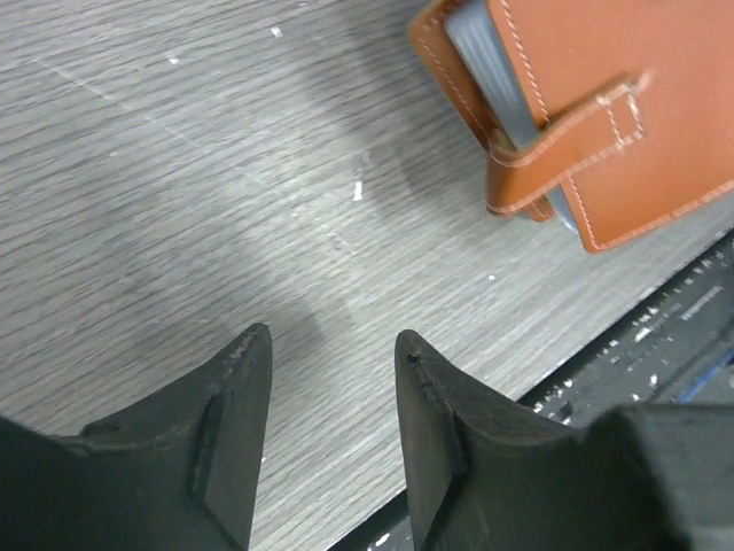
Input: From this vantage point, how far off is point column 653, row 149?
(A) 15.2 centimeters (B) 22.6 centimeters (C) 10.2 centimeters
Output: (A) 15.2 centimeters
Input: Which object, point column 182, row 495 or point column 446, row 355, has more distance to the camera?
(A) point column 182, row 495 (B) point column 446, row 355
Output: (B) point column 446, row 355
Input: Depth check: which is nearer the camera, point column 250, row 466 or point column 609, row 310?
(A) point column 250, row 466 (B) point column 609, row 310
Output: (A) point column 250, row 466
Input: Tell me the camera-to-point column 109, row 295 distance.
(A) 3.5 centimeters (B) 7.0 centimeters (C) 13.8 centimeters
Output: (C) 13.8 centimeters
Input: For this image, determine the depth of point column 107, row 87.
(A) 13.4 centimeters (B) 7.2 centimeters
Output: (A) 13.4 centimeters
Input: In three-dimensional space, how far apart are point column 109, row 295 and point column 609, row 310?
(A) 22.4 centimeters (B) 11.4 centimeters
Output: (A) 22.4 centimeters
